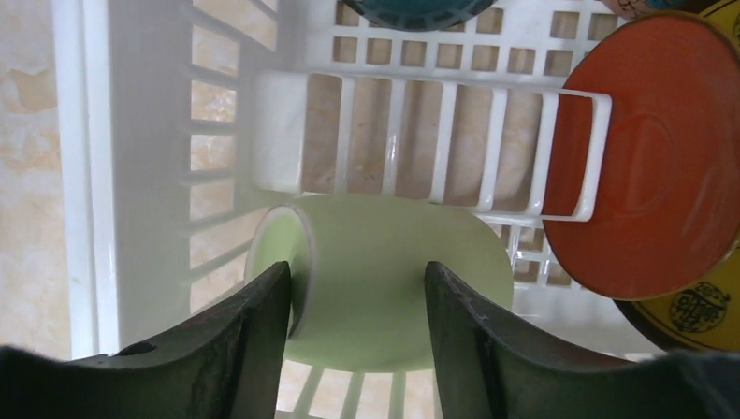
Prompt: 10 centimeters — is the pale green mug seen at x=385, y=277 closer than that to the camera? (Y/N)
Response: N.

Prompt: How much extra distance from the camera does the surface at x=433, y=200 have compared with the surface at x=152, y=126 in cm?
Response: About 6.5 centimeters.

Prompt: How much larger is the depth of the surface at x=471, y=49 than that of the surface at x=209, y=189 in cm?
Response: About 5.6 centimeters.

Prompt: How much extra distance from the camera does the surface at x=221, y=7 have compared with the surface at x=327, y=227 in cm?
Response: About 2.3 centimeters.

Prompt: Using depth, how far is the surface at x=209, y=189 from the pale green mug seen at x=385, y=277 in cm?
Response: About 8.4 centimeters.

